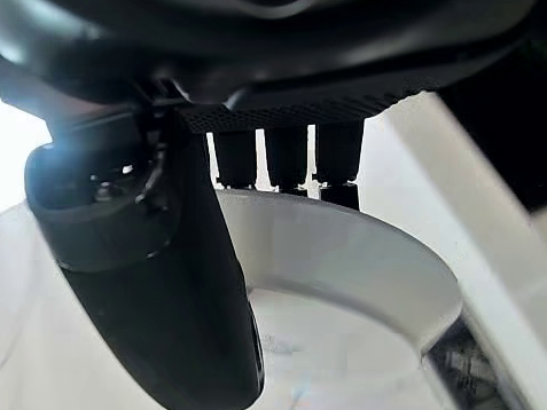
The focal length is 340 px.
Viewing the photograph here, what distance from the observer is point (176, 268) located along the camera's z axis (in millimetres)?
58

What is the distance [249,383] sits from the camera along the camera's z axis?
0.252 ft

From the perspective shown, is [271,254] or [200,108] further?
[271,254]

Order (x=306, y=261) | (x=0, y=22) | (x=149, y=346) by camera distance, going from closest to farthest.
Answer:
(x=0, y=22) < (x=149, y=346) < (x=306, y=261)

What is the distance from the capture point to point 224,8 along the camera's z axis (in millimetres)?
42

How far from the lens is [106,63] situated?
0.148 feet

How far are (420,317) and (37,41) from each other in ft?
0.506

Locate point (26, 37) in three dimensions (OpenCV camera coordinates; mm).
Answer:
(-31, -21, 41)

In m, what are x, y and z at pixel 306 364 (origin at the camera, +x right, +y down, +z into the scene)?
(0.015, 0.075, 0.160)

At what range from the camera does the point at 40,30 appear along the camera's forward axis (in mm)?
40

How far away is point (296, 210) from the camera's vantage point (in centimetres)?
13.4

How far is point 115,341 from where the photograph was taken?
0.208 ft

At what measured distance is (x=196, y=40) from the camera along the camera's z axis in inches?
1.75

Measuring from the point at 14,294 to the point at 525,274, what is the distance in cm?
100.4

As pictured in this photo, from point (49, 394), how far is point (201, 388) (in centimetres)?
89.3

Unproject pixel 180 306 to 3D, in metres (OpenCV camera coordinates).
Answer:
(-0.017, 0.019, 0.061)

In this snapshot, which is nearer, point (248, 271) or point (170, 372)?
point (170, 372)

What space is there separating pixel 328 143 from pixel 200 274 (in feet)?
0.319

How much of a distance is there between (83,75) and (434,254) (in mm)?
143

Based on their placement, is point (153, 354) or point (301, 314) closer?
point (153, 354)

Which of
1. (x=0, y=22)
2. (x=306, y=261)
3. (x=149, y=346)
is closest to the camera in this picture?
(x=0, y=22)

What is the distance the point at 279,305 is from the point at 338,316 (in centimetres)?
2.4

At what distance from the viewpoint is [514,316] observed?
0.220 meters
